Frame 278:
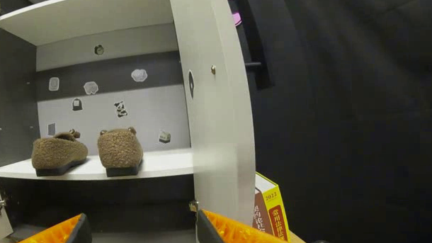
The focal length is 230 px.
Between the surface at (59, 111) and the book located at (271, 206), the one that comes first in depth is the book located at (271, 206).
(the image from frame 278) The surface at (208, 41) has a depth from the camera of 7.3in.
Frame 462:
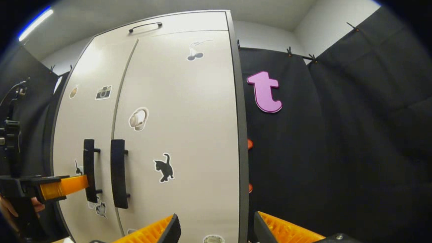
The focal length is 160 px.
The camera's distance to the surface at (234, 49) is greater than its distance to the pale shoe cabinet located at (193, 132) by 2.4in.
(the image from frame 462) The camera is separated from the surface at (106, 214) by 8.8in.
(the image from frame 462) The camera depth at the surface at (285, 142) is 29.2in.
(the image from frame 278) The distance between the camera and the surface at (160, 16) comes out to 23.4in.
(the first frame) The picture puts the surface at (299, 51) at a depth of 36.1in.
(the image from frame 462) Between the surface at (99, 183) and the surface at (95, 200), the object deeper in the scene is the surface at (99, 183).
